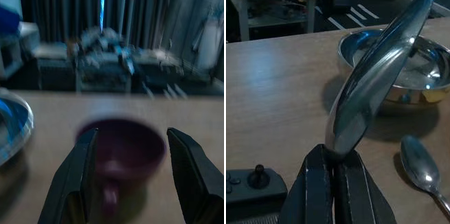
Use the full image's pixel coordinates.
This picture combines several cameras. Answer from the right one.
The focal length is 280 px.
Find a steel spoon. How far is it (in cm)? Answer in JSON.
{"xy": [378, 68], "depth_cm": 8.0}
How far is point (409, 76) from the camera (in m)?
0.387
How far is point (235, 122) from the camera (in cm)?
35.5
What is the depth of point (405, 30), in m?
0.085
